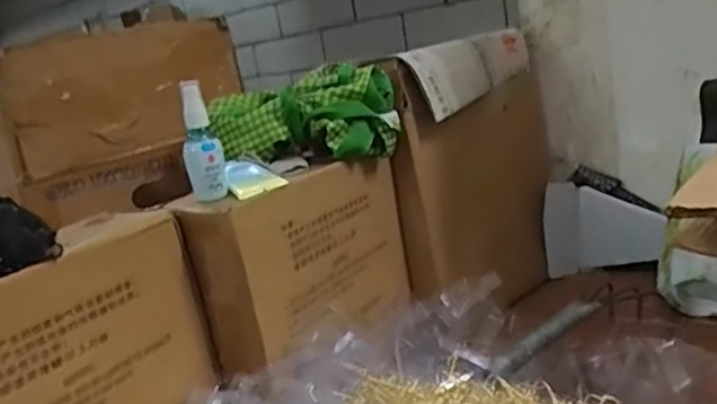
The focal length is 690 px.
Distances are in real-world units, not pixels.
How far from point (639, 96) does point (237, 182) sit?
63.1 cm

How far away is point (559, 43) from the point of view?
41.72 inches

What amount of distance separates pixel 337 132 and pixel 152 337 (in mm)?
301

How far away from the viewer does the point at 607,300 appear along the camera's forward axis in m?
0.893

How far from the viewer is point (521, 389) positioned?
0.545 metres

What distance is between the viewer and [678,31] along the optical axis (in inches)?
37.72

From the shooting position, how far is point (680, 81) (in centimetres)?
97.9

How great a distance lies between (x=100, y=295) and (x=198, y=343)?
12.4cm

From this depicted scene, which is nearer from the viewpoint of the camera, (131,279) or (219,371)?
(131,279)

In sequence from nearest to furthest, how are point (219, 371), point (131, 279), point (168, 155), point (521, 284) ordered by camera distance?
point (131, 279) < point (219, 371) < point (168, 155) < point (521, 284)

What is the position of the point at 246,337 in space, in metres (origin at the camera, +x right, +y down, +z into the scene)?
(-0.111, 0.135, 0.680)

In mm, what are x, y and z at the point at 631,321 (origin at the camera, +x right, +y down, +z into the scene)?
(355, 154, 890)

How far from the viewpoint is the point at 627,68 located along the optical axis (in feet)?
3.299

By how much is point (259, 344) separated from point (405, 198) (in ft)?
0.945

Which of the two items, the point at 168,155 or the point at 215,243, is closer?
the point at 215,243

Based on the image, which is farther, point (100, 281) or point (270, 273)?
point (270, 273)

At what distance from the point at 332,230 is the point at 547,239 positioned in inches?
17.44

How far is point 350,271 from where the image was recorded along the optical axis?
0.803 metres

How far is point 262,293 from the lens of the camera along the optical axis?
2.239 ft

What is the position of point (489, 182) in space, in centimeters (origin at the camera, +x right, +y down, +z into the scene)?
(18.2, -2.7, 94.9)

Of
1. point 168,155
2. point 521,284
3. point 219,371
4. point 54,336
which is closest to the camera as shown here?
point 54,336

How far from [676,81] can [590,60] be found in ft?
0.415

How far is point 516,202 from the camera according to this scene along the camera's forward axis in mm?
998
